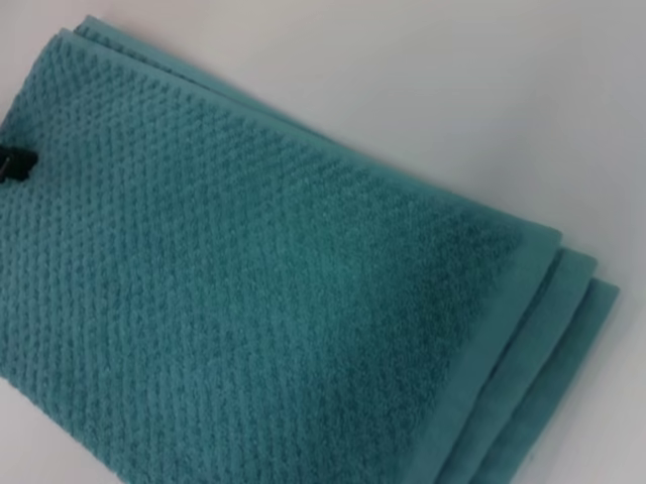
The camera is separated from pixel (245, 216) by 289 mm.
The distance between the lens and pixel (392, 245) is 272 mm.
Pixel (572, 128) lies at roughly 271 mm from the camera.
